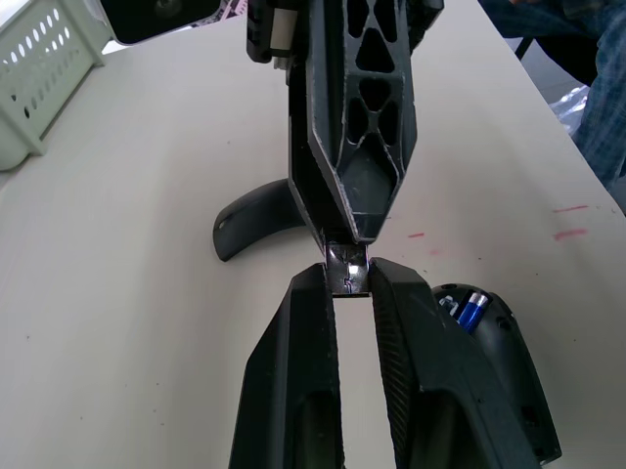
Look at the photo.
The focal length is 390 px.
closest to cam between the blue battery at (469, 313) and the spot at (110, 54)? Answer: the blue battery at (469, 313)
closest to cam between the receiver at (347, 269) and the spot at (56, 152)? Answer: the receiver at (347, 269)
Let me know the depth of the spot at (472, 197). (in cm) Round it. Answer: 29 cm
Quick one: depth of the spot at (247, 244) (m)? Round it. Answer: 0.31 m
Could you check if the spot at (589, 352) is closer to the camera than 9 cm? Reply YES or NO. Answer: NO
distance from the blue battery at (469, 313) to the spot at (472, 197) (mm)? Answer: 107 mm
